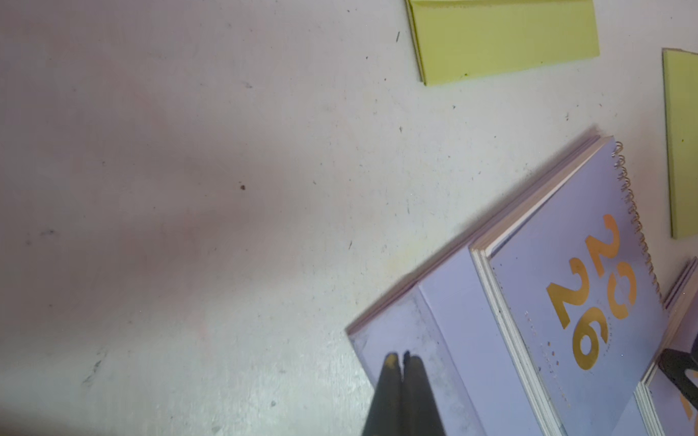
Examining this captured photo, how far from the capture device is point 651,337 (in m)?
0.234

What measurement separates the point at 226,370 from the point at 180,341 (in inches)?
0.81

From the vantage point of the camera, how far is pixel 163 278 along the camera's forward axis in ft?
0.450

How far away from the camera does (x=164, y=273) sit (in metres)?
0.137

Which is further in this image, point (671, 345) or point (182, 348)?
point (671, 345)

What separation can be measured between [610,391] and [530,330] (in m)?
0.092

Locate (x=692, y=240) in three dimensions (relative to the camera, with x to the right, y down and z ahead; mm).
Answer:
(314, 20, 275)

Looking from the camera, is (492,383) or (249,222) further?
(492,383)

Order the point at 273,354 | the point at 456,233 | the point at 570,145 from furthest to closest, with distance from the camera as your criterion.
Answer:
the point at 570,145 > the point at 456,233 > the point at 273,354

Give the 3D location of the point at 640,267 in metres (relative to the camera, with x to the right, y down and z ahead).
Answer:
(0.209, 0.034, 0.223)

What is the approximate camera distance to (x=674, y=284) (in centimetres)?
26.8

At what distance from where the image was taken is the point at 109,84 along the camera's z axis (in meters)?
0.126

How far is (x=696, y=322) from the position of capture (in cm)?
25.9

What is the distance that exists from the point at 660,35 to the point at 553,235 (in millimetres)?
214

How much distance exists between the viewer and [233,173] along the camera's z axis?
0.142 metres

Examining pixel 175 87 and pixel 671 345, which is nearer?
pixel 175 87

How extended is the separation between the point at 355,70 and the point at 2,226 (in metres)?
0.131

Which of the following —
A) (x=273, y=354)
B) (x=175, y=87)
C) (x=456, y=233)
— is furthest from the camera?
(x=456, y=233)

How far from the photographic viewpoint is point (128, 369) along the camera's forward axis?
0.448ft

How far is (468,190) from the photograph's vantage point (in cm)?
18.0

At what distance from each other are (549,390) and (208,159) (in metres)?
0.211

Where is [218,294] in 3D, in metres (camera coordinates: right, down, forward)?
(-0.049, 0.027, 0.144)
